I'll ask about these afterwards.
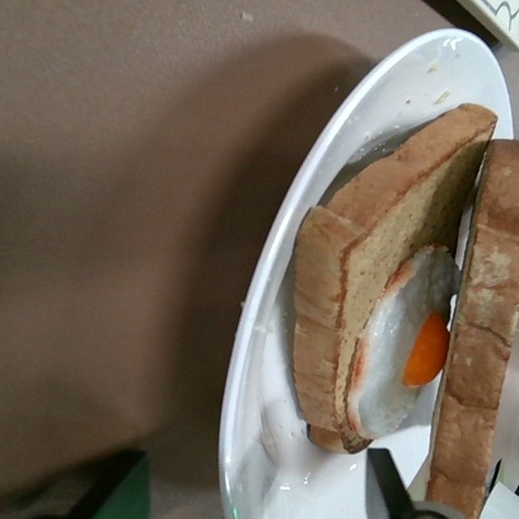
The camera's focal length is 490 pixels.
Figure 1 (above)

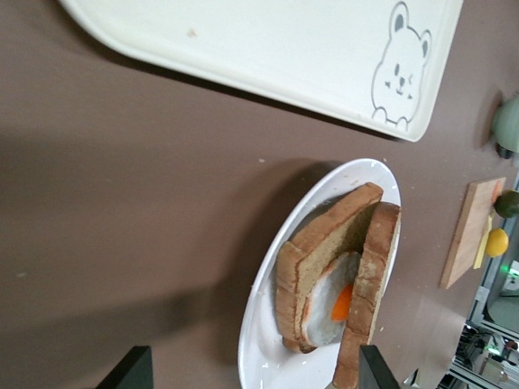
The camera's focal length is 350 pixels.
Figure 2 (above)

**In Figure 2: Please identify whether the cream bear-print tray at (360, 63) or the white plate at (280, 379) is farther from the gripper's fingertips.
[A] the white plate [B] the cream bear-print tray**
[B]

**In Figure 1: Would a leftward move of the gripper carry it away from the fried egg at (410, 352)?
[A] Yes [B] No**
[A]

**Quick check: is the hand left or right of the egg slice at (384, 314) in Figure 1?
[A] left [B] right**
[A]

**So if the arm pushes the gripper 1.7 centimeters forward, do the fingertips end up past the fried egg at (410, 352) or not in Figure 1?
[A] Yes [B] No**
[B]

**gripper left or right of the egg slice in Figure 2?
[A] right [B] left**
[B]

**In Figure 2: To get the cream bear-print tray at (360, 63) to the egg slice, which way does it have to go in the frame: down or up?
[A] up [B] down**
[B]

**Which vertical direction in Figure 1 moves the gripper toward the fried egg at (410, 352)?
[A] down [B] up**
[B]

